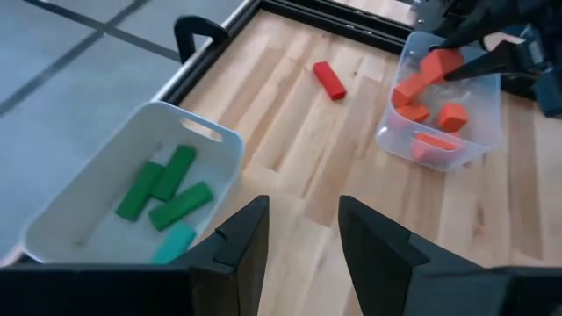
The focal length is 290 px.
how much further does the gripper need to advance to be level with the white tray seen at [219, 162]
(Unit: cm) Approximately 25.8 cm
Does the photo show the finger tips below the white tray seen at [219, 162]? Yes
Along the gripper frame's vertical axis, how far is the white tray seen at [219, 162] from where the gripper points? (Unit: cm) Down 7.6 cm
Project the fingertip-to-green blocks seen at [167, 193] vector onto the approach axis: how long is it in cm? Approximately 21.6 cm
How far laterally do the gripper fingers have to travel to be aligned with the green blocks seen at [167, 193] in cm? Left 15.2 cm
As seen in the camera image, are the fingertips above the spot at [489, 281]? Yes
